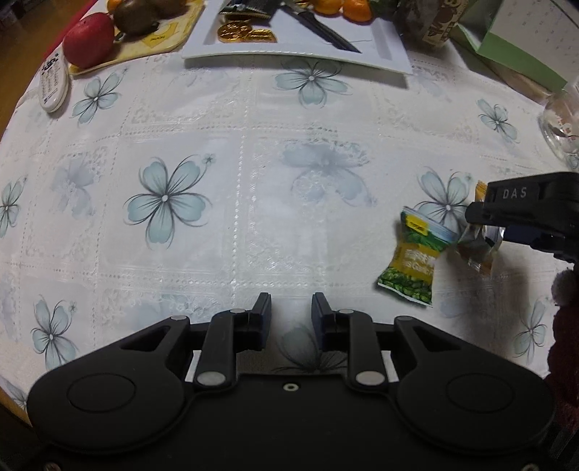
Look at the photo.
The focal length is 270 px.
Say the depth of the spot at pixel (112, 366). Somewhere near 0.06 m.
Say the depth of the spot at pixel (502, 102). Somewhere near 0.27 m.
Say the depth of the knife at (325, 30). Somewhere near 0.24 m.
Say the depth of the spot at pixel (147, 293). Somewhere near 0.19 m.
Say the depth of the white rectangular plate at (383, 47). Somewhere near 0.25 m.
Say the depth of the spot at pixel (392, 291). Somewhere near 0.20 m.
